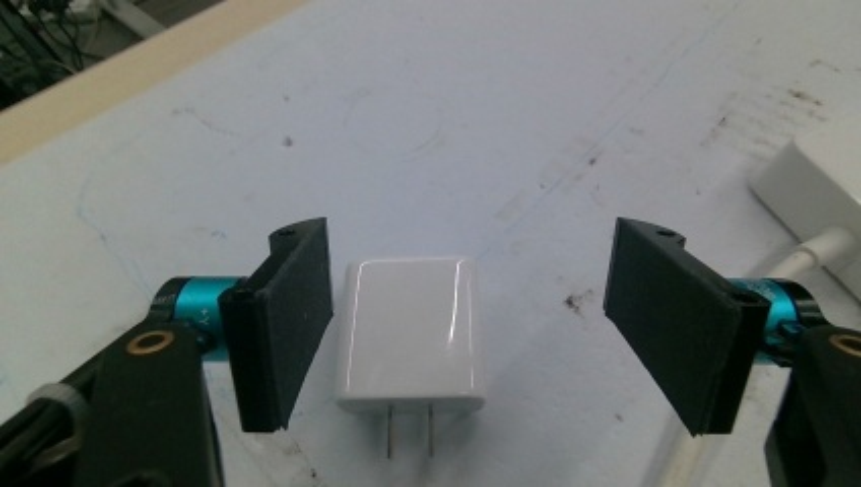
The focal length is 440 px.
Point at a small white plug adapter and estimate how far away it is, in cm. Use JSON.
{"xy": [413, 331], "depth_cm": 14.1}
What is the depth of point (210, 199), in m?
0.204
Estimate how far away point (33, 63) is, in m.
0.929
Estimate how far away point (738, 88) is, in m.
0.233
